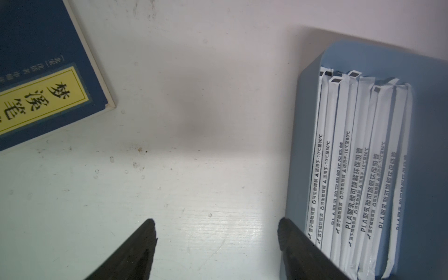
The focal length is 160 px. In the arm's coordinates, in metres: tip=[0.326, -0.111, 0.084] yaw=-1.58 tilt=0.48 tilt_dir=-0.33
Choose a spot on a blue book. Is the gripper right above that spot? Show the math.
Blue book: pixel (48, 60)
Going straight down, the gripper lands at: (210, 186)
Gap right in the image ≈ -0.142 m
Gap up in the image ≈ 0.113 m
Image right, in the arm's axes = (cos(yaw), sin(yaw)) = (cos(-1.58), sin(-1.58)) = (-0.009, -1.000)
Image up, in the arm's axes = (-sin(yaw), cos(yaw)) = (1.000, -0.009)
Move = gap right × image right + gap up × image up = -0.142 × (-0.009, -1.000) + 0.113 × (1.000, -0.009) = (0.114, 0.141) m
Target = tip + move = (0.326, -0.111) + (0.114, 0.141) = (0.440, 0.030) m
Length of the move = √(0.114² + 0.141²) = 0.181 m
Lined up (within 0.02 m)? 0.181 ≥ 0.02, so no
